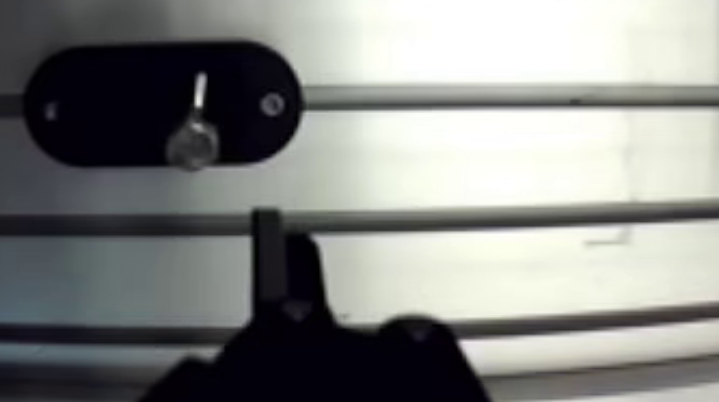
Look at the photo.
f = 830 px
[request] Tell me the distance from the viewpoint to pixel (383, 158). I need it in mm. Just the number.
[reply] 320
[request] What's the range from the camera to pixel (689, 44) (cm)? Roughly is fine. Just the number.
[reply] 32
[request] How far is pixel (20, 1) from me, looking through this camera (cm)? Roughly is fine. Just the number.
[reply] 29
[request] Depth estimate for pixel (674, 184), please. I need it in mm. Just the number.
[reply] 337
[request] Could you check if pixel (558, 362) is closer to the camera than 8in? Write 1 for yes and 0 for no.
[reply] 0
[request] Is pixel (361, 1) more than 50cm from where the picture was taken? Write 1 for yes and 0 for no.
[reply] 0
